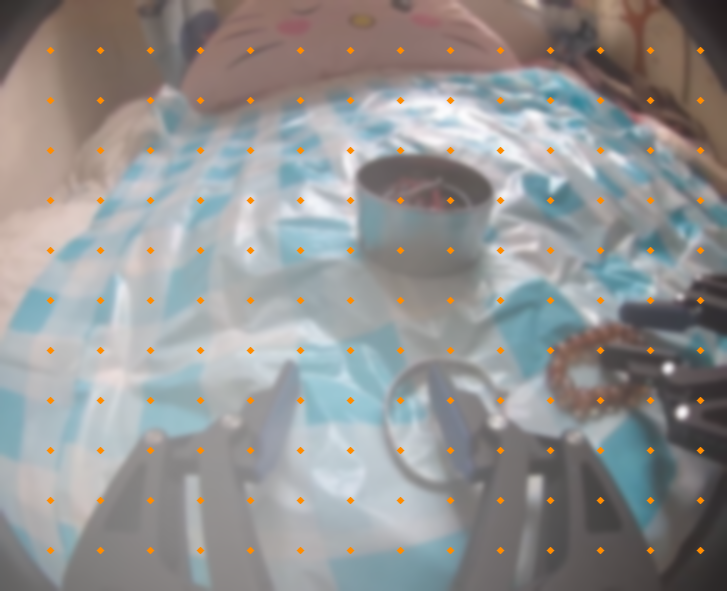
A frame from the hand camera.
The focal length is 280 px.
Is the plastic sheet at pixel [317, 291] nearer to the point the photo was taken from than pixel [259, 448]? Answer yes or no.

No.

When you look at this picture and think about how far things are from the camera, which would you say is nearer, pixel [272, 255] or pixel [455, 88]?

pixel [272, 255]

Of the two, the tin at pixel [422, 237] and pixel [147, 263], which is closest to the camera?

tin at pixel [422, 237]

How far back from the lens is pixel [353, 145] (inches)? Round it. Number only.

12

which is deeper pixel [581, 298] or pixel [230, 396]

pixel [581, 298]

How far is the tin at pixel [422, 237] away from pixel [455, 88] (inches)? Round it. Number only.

24

